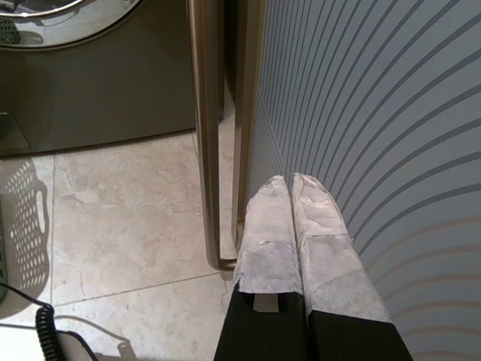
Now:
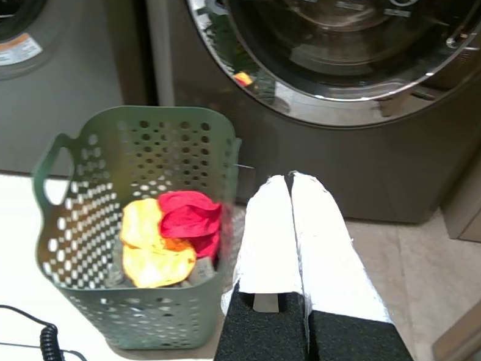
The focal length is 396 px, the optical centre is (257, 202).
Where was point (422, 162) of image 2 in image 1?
[173, 60]
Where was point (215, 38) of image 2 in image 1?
out of view
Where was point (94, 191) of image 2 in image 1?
out of view
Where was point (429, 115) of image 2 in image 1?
[148, 9]
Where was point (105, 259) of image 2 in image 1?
out of view
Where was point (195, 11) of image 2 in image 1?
out of view
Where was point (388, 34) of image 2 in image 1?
out of view
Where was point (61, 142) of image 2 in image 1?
out of view
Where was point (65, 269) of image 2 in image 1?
out of view
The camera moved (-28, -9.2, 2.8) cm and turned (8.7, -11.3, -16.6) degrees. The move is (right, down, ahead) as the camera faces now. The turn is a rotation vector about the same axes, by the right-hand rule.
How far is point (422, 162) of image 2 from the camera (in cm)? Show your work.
In image 1: (173, 60)
Lens distortion: small
Corrected for the turn = (173, 60) rotated by (-8.7, 11.3, 16.6) degrees = (286, 120)
Disparity in x = 286 − 422 = -136 px
Pixels from centre = 286 − 257 = 29 px
Depth = (focal length × move right − pixels from centre × move ahead) / disparity = (396 × (-28) − 29 × 2.8) / (-136) = (-11088 − 81.2) / (-136) = -11169.2 / (-136) = 82.1 cm
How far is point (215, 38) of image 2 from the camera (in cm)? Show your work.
In image 1: out of view, so can't triangulate
Depth ≈ 66.2 cm
